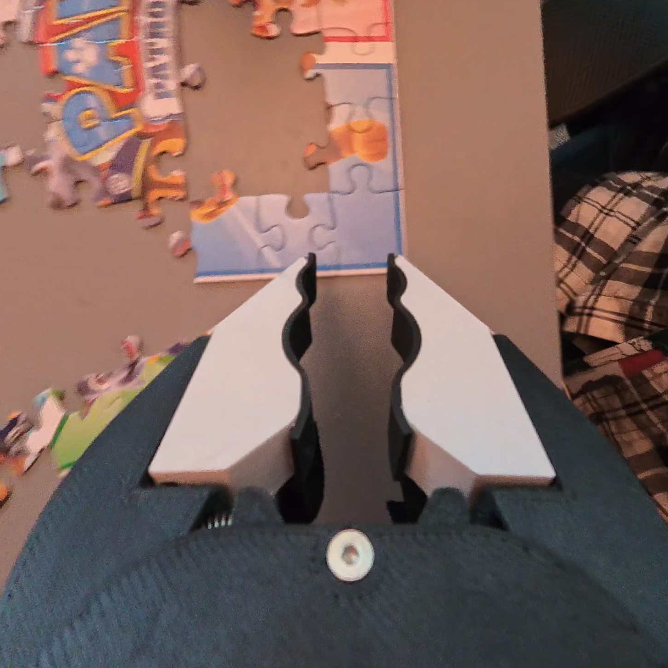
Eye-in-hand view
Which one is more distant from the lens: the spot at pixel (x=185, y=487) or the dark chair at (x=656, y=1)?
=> The dark chair at (x=656, y=1).
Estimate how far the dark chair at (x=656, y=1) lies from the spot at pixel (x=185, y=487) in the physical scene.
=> 38.1 centimetres.
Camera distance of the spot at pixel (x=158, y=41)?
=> 16.6 centimetres.
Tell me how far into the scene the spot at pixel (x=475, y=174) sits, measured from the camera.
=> 16.1 centimetres.
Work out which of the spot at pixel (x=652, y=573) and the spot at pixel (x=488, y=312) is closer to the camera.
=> The spot at pixel (x=652, y=573).
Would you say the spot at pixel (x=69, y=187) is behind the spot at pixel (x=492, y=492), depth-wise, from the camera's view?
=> Yes.
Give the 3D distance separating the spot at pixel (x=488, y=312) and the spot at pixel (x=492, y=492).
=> 11.9 centimetres.
